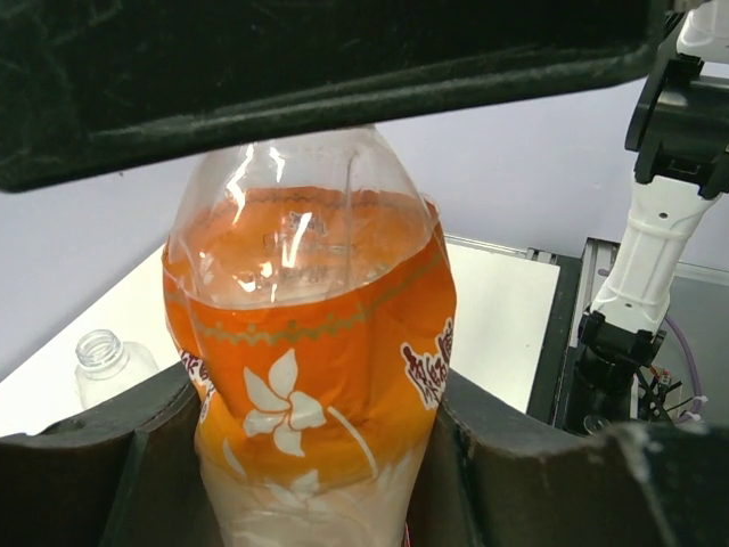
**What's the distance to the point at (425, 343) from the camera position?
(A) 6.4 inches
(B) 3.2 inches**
(B) 3.2 inches

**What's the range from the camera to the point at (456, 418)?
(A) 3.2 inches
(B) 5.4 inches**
(A) 3.2 inches

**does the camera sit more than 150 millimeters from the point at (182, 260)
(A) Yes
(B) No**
(B) No

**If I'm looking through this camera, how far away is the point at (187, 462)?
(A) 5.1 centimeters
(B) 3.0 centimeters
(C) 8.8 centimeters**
(C) 8.8 centimeters

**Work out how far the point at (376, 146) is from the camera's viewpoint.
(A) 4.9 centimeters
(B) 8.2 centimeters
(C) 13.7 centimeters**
(B) 8.2 centimeters

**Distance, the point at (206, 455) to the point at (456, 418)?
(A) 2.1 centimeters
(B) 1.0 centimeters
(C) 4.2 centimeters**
(C) 4.2 centimeters

